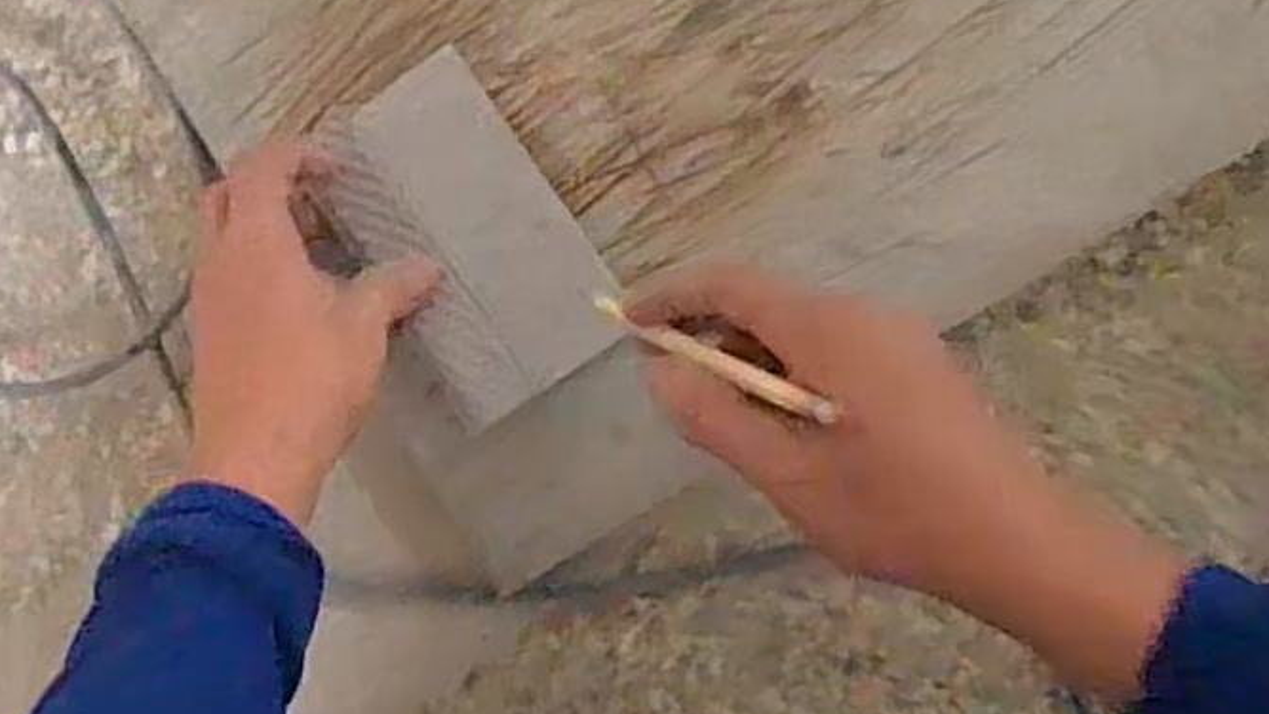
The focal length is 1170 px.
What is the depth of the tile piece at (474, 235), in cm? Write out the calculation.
Opposite edges: (363, 104), (561, 386)
Physical size ≈ 14.9 cm
Apparent size = sqrt((561 - 363)^2 + (386 - 104)^2) = 345 px
Distance = focal length * physical size / apparent size = 1170 * 14.9 / 345 = 50.5 cm
